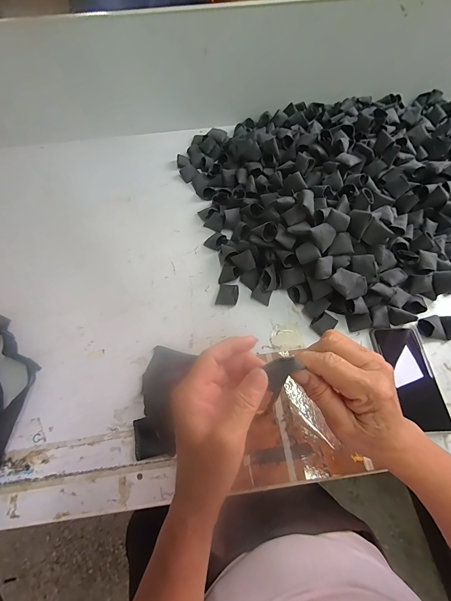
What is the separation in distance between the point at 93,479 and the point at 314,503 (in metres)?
0.320

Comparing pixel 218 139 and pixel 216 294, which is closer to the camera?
pixel 216 294

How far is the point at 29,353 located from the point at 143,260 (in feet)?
0.851

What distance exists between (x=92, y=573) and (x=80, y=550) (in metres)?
0.078

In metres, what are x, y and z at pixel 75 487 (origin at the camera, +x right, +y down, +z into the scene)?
(-0.208, 0.259, 0.390)

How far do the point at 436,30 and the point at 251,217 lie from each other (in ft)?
2.268

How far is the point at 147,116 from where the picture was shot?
822 mm

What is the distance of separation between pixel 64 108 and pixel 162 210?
47.2 centimetres

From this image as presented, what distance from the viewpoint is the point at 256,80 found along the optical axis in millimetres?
757

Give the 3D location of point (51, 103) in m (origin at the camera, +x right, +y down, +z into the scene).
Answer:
(-0.514, -0.580, 0.831)

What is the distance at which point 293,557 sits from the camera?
0.342 m

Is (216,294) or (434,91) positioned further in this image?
(434,91)

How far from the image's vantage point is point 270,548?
1.210 feet

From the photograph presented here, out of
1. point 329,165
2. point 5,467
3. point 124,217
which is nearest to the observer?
point 5,467

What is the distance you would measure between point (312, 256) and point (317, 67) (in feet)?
2.096

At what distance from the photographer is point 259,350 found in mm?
478

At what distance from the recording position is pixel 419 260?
0.499 meters

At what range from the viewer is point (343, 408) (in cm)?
21.5

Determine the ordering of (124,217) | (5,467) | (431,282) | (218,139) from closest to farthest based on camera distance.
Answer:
(5,467) < (431,282) < (124,217) < (218,139)

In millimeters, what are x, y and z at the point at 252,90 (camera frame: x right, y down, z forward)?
(74, -575, 772)

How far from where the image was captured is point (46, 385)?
1.504ft

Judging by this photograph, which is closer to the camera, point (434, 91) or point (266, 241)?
point (266, 241)

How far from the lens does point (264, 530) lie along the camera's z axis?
0.387 metres
